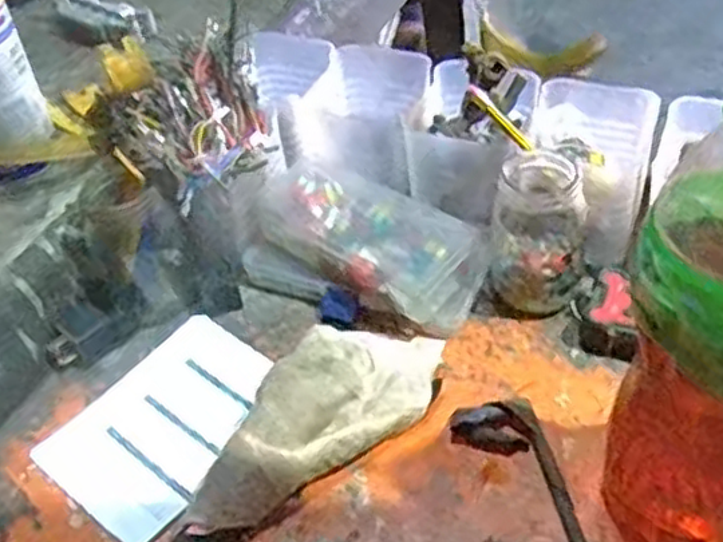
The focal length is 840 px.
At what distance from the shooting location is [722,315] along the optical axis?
0.332 meters

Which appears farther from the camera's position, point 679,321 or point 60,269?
point 60,269

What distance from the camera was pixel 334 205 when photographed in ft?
2.045

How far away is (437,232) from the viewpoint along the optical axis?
1.903 ft

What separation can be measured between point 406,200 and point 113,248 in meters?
0.204

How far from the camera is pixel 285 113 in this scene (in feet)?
2.118

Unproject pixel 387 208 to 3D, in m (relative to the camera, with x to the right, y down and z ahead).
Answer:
(0.019, -0.046, 0.602)

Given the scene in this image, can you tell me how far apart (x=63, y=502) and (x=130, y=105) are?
258 mm

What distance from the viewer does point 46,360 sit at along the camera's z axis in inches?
22.95

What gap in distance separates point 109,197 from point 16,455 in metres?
0.172

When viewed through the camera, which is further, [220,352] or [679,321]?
[220,352]

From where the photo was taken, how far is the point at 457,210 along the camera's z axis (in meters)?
0.624

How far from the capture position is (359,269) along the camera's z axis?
592 mm

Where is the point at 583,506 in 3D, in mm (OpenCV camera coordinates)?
(125, 130, 484)

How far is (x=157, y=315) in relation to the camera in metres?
0.620

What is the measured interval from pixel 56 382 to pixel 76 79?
0.926ft

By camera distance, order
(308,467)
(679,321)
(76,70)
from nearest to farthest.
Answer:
(679,321), (308,467), (76,70)

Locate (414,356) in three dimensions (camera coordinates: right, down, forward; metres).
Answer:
(0.036, 0.056, 0.573)

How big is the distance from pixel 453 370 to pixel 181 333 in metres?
0.188

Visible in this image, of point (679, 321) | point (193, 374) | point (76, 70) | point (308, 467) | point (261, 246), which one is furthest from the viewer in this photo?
point (76, 70)

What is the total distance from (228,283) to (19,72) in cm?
20.9

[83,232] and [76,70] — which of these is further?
[76,70]

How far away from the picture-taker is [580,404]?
52.9cm
